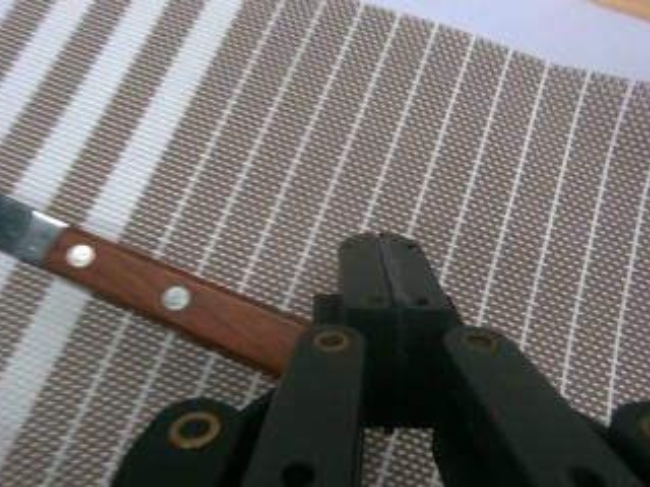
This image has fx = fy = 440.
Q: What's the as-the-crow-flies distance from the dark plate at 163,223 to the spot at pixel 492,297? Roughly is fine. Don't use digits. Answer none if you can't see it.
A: none
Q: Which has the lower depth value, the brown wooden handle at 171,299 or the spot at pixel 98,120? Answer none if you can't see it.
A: The brown wooden handle at 171,299.
